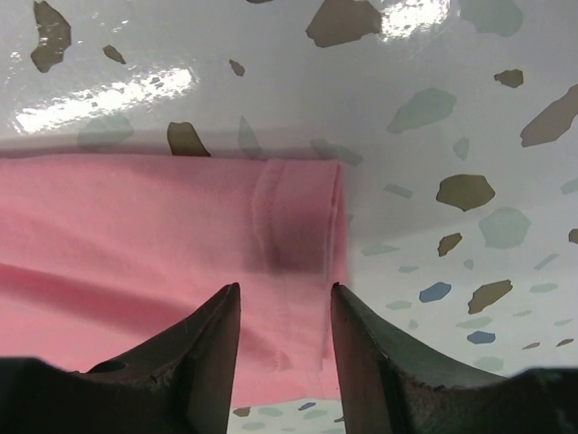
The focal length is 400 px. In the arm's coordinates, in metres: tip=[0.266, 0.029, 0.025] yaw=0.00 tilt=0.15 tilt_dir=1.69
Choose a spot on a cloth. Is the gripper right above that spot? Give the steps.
Cloth: at (90, 251)
Spot straight below the gripper: (285, 281)
Error right in the image ~ -0.077 m
Error up in the image ~ 0.008 m
Image right, in the arm's axes = (cos(yaw), sin(yaw)) = (cos(0.00), sin(0.00)) = (1.000, 0.000)
Image up, in the arm's axes = (-sin(yaw), cos(yaw)) = (0.000, 1.000)
Move = error right * image right + error up * image up = -0.077 * (1.000, 0.000) + 0.008 * (0.000, 1.000) = (-0.077, 0.008) m
New position = tip + move = (0.266, 0.029) + (-0.077, 0.008) = (0.189, 0.037) m
Distance to move = sqrt((-0.077)**2 + 0.008**2) = 0.077 m
Lined up (within 0.02 m)? 0.077 >= 0.02, so no
